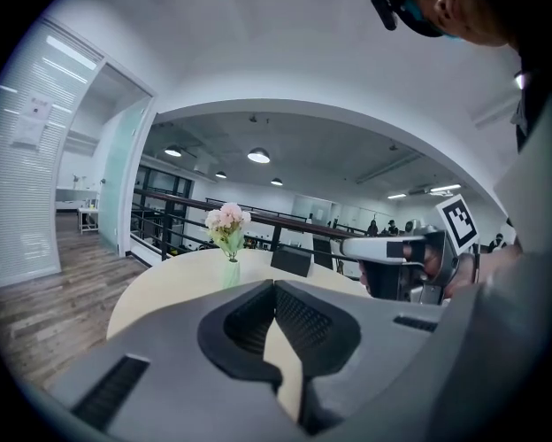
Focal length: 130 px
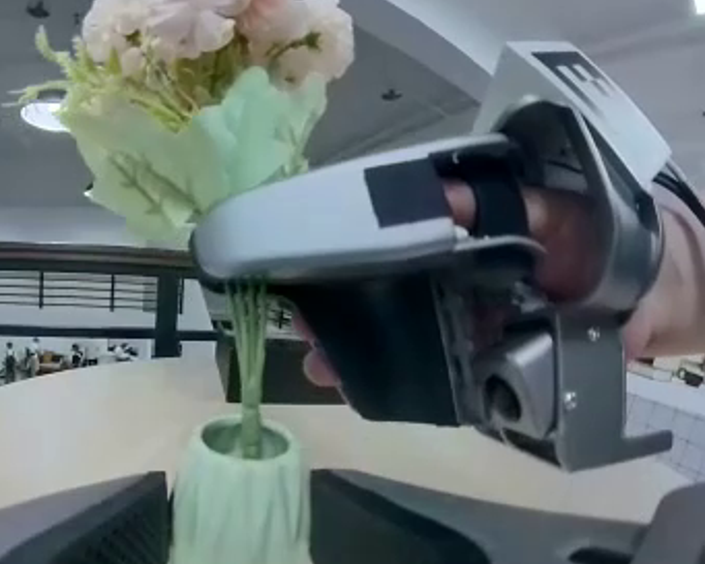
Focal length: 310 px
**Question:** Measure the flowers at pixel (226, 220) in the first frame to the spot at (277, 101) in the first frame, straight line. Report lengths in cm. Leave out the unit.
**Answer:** 140.6

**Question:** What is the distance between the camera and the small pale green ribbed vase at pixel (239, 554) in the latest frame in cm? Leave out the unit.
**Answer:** 6.8

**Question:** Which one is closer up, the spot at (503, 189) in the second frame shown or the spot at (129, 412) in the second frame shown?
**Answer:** spot at (503, 189) in the second frame shown

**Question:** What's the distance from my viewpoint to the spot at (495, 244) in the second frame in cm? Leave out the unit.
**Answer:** 9.0

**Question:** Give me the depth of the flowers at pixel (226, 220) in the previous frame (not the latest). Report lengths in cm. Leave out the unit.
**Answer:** 38.8

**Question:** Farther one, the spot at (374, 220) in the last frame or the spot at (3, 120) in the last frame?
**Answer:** spot at (3, 120) in the last frame

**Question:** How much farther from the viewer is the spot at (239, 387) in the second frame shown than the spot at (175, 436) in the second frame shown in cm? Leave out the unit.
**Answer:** 12.5

